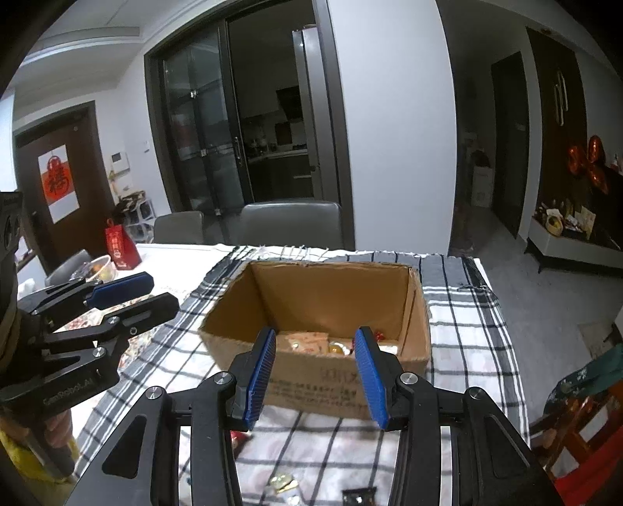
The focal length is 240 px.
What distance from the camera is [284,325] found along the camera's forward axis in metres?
0.41

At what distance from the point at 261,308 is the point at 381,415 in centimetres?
33.2

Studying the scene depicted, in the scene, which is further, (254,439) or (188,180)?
(188,180)

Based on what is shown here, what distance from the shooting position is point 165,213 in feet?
6.20

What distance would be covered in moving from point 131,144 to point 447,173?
8.452 feet

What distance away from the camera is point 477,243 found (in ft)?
6.50

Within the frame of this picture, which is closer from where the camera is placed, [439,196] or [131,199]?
[439,196]

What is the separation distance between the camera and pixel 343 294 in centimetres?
33.8

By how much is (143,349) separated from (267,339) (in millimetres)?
484

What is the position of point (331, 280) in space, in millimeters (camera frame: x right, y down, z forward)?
(23, 17, 328)

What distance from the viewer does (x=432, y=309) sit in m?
0.42

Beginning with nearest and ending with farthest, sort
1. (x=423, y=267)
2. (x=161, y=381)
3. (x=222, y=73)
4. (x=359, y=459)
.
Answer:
1. (x=359, y=459)
2. (x=161, y=381)
3. (x=423, y=267)
4. (x=222, y=73)

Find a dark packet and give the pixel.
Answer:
(359, 496)

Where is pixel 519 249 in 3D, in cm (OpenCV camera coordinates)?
(209.1, -18.9, 179.5)

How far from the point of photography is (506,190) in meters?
2.14

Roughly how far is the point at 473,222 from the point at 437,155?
1.82 meters

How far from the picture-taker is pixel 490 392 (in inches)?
9.83

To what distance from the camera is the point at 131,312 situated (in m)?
0.11
